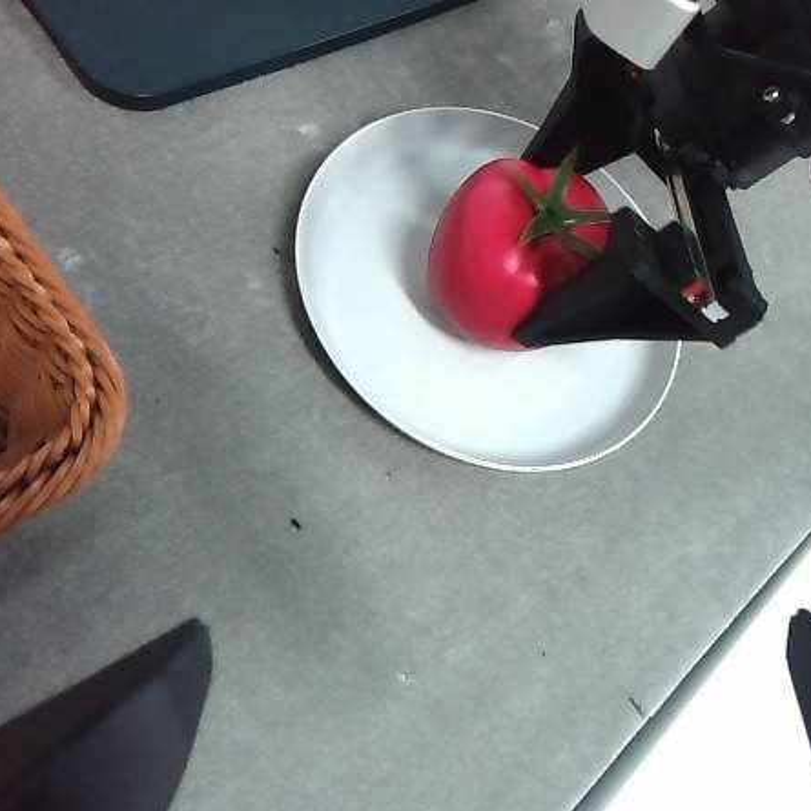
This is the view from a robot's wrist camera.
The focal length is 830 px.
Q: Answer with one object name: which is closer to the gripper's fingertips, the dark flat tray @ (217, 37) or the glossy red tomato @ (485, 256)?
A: the glossy red tomato
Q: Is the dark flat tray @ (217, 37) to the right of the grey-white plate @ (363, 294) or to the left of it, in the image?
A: left
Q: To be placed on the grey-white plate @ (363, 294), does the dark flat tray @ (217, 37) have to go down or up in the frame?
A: down
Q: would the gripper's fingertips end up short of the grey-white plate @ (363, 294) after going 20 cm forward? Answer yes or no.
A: yes
